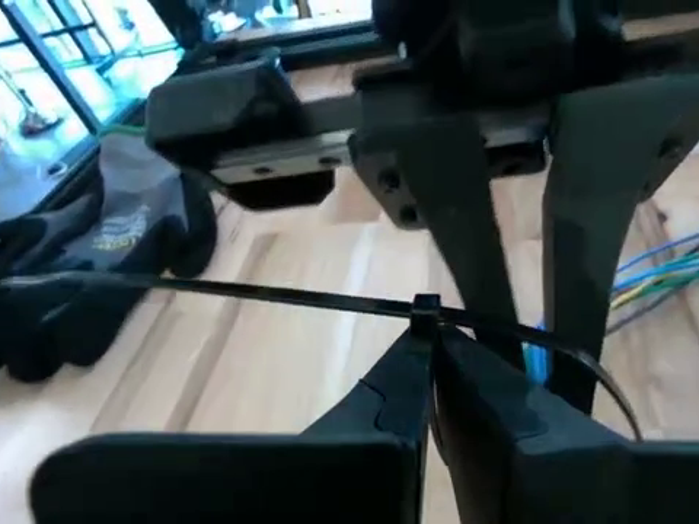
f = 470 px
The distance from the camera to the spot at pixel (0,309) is 301 millimetres.
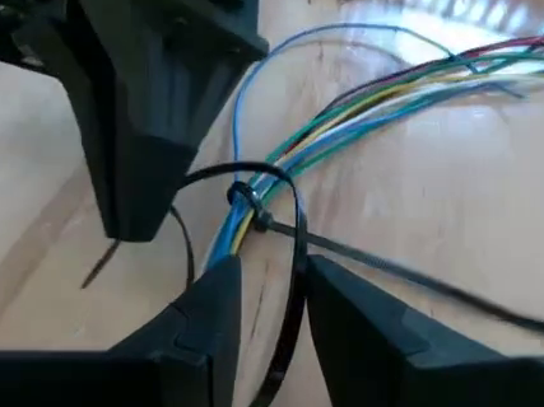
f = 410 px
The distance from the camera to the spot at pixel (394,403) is 62 millimetres.
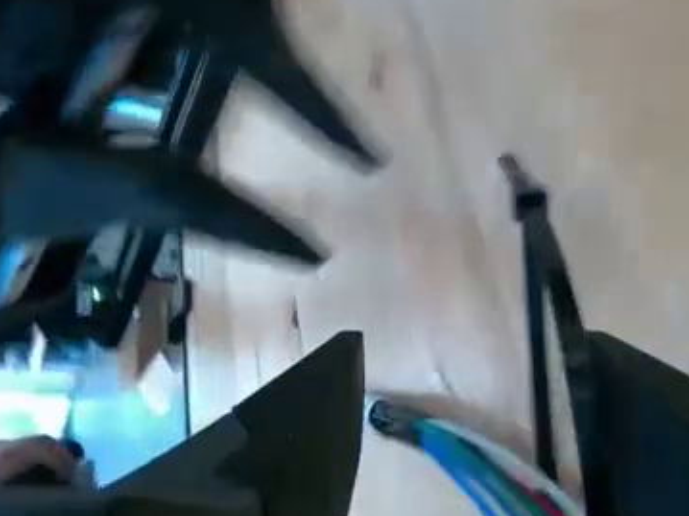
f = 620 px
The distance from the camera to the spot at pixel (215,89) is 439 millimetres.
